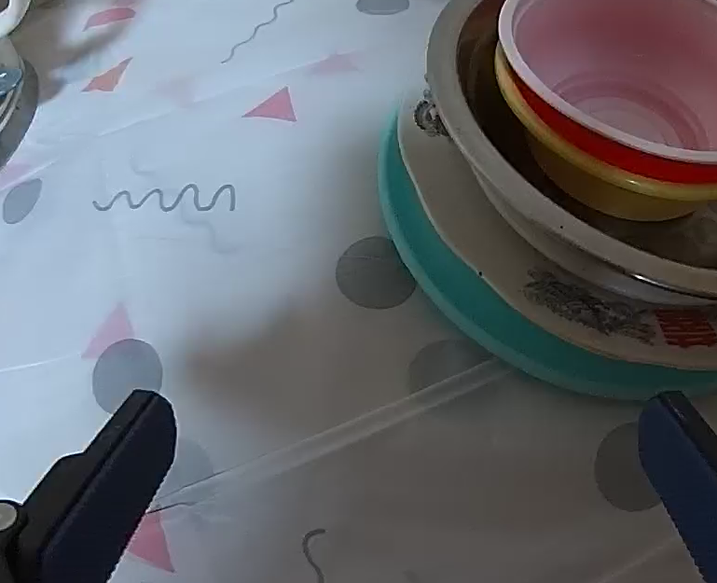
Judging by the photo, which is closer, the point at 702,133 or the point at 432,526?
the point at 432,526

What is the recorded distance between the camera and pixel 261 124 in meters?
0.261

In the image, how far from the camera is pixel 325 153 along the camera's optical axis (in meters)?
0.250

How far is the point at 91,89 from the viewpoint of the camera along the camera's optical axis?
0.945 ft

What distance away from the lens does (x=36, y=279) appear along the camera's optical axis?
229 mm

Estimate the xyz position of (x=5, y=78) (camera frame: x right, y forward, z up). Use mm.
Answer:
(-193, 249, 106)

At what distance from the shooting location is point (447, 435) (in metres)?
0.188

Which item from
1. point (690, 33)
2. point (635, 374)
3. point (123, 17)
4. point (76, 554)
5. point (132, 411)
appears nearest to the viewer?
point (76, 554)

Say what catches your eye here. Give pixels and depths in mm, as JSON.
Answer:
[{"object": "stacked dishes", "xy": [634, 174], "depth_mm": 162}]

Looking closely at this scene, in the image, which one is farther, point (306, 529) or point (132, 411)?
point (306, 529)

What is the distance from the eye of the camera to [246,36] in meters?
0.298

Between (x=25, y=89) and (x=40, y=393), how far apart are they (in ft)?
0.631

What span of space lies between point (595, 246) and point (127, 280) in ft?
0.589

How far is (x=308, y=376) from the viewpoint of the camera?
0.661 ft

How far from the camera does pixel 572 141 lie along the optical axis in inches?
6.57

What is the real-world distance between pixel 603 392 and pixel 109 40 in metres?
0.332

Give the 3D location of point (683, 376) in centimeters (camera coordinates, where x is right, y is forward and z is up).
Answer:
(10.8, 16.9, -3.1)

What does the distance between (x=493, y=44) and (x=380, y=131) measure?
73mm
